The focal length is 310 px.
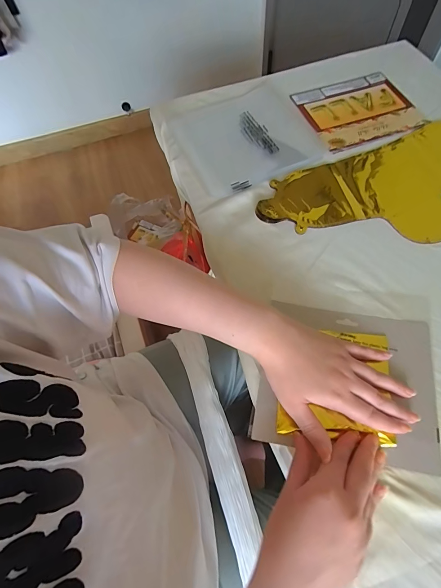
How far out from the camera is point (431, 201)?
0.454 metres

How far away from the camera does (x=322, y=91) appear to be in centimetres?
57.3

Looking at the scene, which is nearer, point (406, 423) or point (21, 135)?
point (406, 423)

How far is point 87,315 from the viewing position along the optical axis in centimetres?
31.7

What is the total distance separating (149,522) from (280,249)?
1.122ft

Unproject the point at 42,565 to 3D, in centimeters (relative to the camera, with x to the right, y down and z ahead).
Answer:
(-10.3, 15.9, 17.9)

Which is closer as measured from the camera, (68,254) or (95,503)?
(95,503)

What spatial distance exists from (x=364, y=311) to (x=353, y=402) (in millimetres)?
127

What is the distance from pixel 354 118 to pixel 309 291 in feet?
1.151

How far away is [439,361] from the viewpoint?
0.346 meters

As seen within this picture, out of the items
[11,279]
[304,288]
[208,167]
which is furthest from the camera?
[208,167]

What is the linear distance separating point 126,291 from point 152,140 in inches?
61.32

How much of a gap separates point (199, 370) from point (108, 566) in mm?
358

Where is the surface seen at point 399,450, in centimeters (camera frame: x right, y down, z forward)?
(18.6, 16.2, 30.8)

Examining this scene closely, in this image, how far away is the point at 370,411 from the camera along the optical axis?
11.95 inches

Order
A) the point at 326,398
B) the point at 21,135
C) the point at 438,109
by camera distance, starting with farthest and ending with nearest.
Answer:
the point at 21,135
the point at 438,109
the point at 326,398

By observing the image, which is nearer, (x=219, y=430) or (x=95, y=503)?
(x=95, y=503)

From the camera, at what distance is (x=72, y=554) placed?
0.648ft

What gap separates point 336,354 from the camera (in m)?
0.317

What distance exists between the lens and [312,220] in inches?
17.62

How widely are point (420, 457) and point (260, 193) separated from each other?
1.275ft

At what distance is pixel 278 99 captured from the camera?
570 millimetres

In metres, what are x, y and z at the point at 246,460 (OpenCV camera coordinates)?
(0.079, 0.505, 0.920)
